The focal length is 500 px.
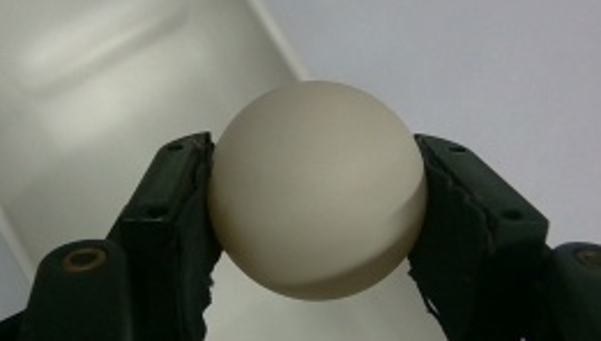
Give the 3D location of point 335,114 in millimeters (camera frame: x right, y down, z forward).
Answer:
(6, -10, 92)

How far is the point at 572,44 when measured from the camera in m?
0.257

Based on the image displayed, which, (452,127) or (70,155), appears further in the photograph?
(452,127)

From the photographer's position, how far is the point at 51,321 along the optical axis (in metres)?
0.059

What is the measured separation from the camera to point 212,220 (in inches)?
3.69

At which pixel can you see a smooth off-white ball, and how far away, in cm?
(314, 187), 8.6 cm

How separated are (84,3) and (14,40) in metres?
0.034

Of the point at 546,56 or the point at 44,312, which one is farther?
the point at 546,56

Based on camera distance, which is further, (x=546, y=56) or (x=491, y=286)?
(x=546, y=56)

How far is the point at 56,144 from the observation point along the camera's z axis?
8.83 inches

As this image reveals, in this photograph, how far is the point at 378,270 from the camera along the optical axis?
0.296 feet

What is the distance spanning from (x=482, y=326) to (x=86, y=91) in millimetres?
207

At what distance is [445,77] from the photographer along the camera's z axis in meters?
0.248

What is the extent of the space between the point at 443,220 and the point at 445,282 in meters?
0.011

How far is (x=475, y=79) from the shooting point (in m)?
0.249

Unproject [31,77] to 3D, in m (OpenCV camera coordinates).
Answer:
(-0.127, -0.044, 0.225)

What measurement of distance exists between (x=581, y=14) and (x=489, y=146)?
3.40 inches

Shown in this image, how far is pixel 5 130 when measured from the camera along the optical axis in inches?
8.65
